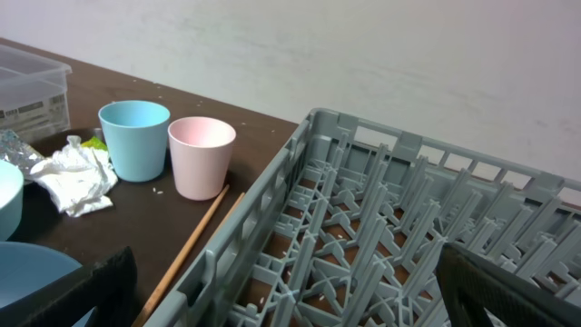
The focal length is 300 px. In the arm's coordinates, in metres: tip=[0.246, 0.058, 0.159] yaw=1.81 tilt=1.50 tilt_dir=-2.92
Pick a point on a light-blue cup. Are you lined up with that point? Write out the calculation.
Light-blue cup: at (133, 119)
Where the gripper would land if it went straight down: below the picture
Gap right in the picture ≈ -0.185 m
Gap up in the picture ≈ 0.284 m
Picture right, in the arm's axes = (cos(yaw), sin(yaw)) = (cos(1.81), sin(1.81)) = (-0.237, 0.972)
Picture up, in the arm's axes = (-sin(yaw), cos(yaw)) = (-0.972, -0.237)
Move = gap right × picture right + gap up × picture up = -0.185 × (-0.237, 0.972) + 0.284 × (-0.972, -0.237) = (-0.232, -0.247) m
Target = tip + move = (0.246, 0.058) + (-0.232, -0.247) = (0.014, -0.189) m
Length of the move = √((-0.232)² + (-0.247)²) = 0.339 m
Lined up (within 0.02 m)? 0.339 ≥ 0.02, so no
